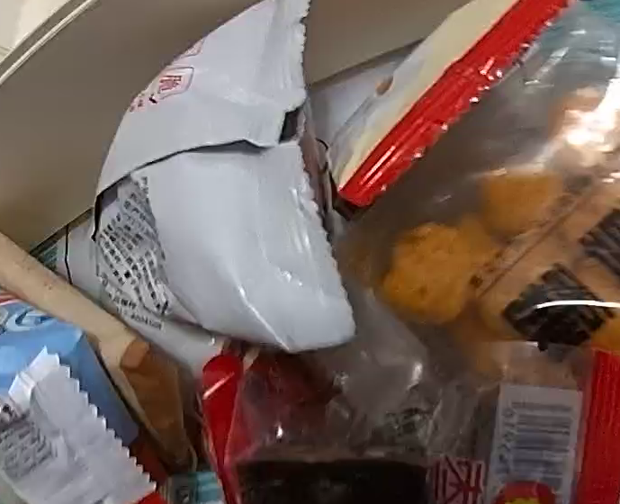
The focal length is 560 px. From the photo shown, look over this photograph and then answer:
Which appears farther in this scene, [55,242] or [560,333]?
[55,242]

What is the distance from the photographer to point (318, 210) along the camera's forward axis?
11.0 cm

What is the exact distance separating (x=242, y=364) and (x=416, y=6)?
4.22 inches

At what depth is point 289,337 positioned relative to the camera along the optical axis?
0.332ft

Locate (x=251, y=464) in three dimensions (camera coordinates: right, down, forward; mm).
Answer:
(-13, 42, 106)

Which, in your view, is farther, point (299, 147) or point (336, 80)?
point (336, 80)

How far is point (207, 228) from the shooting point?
0.108 metres

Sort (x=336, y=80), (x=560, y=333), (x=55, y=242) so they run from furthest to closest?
1. (x=55, y=242)
2. (x=336, y=80)
3. (x=560, y=333)

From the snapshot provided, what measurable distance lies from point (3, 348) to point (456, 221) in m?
0.110

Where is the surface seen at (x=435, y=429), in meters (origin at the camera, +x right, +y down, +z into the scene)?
(0.023, 0.033, 0.098)

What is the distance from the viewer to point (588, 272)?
9.9 cm

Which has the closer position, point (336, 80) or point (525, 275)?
point (525, 275)

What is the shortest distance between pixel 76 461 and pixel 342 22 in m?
0.130

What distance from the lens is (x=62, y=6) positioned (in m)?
0.116

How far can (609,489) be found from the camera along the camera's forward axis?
0.083 metres

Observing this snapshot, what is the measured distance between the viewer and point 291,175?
0.108 m

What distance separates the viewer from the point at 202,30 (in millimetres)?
136

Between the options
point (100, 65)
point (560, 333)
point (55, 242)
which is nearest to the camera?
point (560, 333)

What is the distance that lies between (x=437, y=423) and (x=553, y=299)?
3.3 cm

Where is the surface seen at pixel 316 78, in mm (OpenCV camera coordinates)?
(0, -55, 169)

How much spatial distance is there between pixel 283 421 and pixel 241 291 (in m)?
0.028

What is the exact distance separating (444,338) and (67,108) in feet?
0.403

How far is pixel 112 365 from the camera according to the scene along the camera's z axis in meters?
0.126
